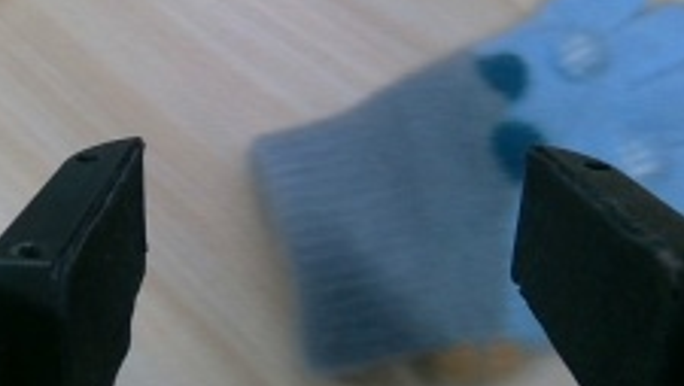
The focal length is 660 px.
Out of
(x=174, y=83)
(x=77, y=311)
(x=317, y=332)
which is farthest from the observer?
(x=174, y=83)

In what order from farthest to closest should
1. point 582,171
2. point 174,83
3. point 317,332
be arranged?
1. point 174,83
2. point 317,332
3. point 582,171

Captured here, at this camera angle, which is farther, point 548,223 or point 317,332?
point 317,332

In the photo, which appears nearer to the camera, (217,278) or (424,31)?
(217,278)

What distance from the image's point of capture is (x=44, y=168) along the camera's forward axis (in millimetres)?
162

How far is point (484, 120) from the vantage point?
160 mm

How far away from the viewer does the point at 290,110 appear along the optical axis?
17.1 centimetres

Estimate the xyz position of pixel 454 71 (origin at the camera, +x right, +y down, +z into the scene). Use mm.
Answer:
(27, -30, 165)

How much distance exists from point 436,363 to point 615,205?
0.265 ft

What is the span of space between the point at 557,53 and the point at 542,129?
0.023 meters

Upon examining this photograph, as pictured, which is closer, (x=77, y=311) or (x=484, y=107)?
(x=77, y=311)

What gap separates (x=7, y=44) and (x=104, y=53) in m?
0.028

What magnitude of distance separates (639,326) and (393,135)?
0.084 meters

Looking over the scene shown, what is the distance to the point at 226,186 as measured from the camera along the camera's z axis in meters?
0.164

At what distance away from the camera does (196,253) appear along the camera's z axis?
159mm

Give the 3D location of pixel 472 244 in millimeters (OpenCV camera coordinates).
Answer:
(28, 11, 152)

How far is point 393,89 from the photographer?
0.538ft

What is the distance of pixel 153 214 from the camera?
16.1 centimetres

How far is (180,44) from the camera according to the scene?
0.173 meters

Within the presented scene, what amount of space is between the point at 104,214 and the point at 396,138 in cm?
8.8

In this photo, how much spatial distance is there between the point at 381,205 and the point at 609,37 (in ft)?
0.272

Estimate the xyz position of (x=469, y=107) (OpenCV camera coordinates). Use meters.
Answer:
(0.030, -0.020, 0.160)

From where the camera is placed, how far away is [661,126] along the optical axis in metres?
0.176
